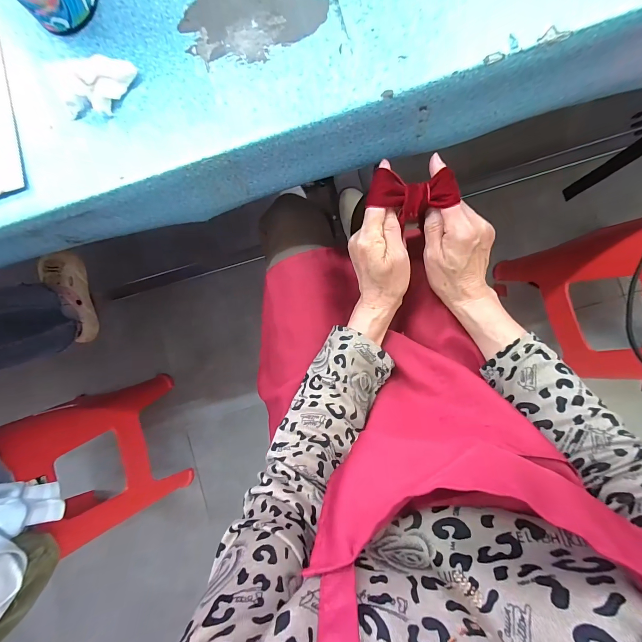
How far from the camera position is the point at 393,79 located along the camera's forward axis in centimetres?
24.6

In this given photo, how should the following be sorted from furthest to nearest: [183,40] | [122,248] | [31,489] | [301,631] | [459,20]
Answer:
[122,248]
[31,489]
[183,40]
[459,20]
[301,631]

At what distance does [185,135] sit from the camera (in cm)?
26.4

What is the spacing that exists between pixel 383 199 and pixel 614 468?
0.304m

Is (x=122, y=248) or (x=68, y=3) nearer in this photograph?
(x=68, y=3)

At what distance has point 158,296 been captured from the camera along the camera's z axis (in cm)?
99.3

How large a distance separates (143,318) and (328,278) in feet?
2.802

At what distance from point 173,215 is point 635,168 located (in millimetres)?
1162

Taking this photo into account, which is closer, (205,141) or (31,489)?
(205,141)

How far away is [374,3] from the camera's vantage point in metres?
0.251

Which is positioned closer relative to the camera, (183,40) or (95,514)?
(183,40)

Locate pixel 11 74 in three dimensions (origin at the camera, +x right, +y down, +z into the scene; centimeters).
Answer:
(-28.8, -22.9, 28.3)

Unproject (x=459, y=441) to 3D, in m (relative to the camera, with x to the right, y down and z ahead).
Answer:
(0.099, 0.086, 0.217)

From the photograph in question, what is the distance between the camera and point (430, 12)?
24.5cm

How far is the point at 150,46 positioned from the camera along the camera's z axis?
27.1cm

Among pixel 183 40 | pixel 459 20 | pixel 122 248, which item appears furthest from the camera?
pixel 122 248

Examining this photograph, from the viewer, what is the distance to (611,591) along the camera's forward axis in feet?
0.478

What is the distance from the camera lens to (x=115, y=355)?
99.1 cm

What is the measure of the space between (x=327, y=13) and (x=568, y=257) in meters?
0.833

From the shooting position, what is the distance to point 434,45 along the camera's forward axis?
0.244 m

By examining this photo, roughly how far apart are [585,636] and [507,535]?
54 mm

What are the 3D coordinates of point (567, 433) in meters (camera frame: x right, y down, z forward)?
(0.219, 0.100, 0.272)

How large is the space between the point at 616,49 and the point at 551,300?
0.572 m
